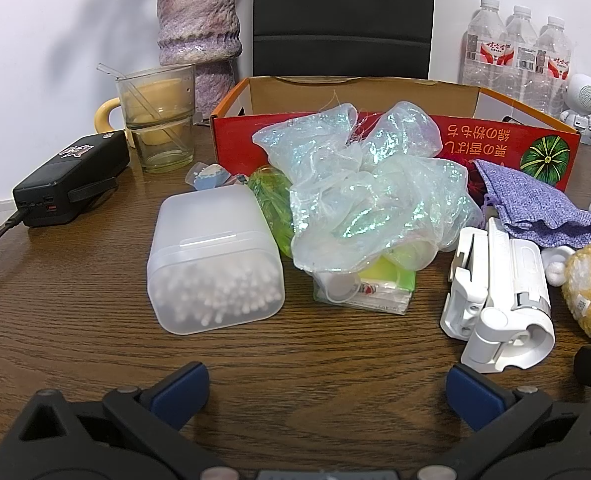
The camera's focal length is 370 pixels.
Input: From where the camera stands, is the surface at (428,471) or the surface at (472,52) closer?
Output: the surface at (428,471)
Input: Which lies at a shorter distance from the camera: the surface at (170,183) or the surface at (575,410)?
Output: the surface at (575,410)
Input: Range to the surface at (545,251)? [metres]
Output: approx. 0.188 m
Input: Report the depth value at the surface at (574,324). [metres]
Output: approx. 0.165 m
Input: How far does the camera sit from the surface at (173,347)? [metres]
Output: approx. 0.172 m
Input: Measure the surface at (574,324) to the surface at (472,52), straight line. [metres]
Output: approx. 0.522 m
